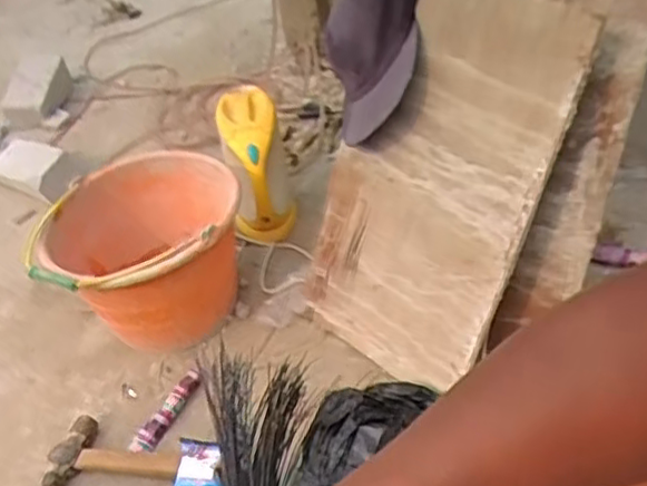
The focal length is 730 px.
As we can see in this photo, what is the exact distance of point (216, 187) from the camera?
1247 mm

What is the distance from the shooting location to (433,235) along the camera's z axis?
996mm

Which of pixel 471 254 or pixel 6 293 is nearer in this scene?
pixel 471 254

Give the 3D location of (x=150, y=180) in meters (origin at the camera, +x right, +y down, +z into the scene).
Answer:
(-0.303, -0.111, 1.287)

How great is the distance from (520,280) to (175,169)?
61.5 cm

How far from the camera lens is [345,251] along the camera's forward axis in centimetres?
111.6

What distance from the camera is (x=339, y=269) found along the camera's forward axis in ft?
3.713

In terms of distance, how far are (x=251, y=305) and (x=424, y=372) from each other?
0.352 m

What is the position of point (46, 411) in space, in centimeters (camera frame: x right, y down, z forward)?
(-43.1, 26.3, 114.6)

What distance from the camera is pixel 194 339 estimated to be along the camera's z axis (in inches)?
46.74

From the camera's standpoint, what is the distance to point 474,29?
0.875 metres

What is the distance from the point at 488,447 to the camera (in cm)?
29.4

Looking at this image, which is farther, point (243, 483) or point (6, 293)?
point (6, 293)

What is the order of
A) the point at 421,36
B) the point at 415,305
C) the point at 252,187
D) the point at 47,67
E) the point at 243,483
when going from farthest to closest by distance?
the point at 47,67 > the point at 252,187 > the point at 415,305 > the point at 421,36 > the point at 243,483

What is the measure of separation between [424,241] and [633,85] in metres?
0.333

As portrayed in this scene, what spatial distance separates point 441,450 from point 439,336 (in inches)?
28.19

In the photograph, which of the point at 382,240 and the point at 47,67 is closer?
the point at 382,240

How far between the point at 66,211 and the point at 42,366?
264 mm

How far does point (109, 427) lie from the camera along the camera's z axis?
111.5 centimetres

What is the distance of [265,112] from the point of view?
1318mm

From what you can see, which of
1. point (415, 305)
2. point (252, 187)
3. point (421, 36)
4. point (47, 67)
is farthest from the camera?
point (47, 67)

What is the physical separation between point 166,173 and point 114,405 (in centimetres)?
40.1

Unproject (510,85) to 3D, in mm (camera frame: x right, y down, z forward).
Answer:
(226, -190, 868)
